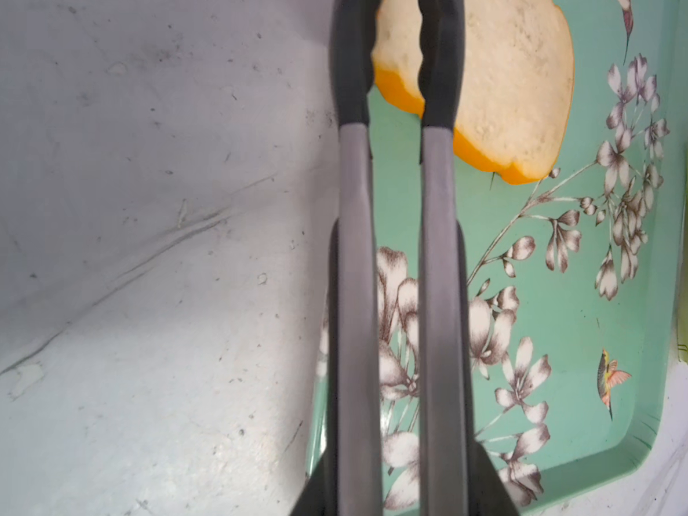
> Quick one: depth of the surface at (76, 338)?
A. 14.7 centimeters
B. 9.1 centimeters
A
> What's the camera's distance to the surface at (686, 408)?
A. 35.4 centimeters
B. 13.3 centimeters
C. 21.7 centimeters
D. 8.1 centimeters
A
> How far away from the viewer does the surface at (72, 206) sit?
A. 4.3 centimeters
B. 7.9 centimeters
C. 14.3 centimeters
C
